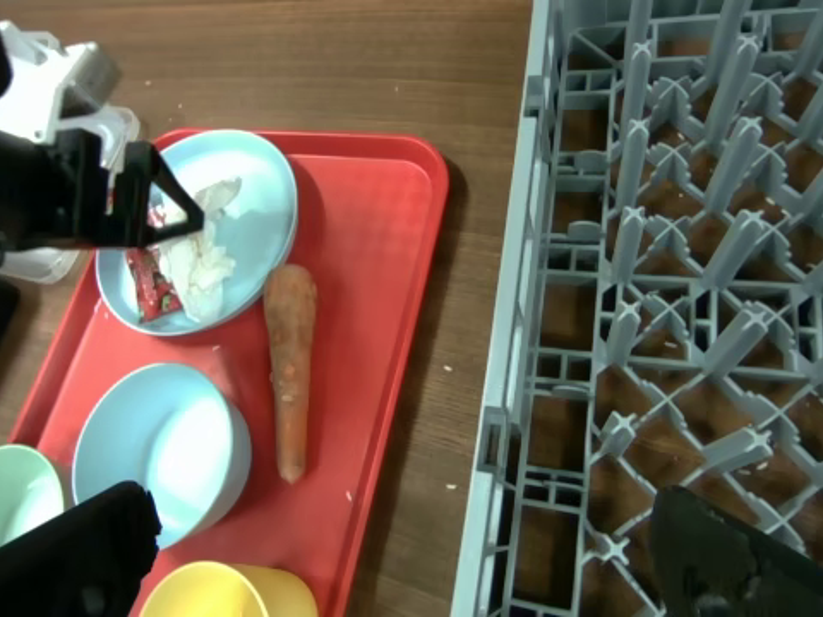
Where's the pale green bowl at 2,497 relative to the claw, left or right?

left

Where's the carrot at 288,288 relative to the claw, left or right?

left

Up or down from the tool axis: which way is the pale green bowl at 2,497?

down

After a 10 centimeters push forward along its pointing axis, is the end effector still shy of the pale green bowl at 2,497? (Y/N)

Y

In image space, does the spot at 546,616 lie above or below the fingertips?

below

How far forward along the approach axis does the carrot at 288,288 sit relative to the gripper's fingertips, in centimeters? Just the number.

27.7

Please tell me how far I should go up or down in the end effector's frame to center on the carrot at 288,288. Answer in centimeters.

down: 7.5

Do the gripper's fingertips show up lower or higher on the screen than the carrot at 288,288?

lower

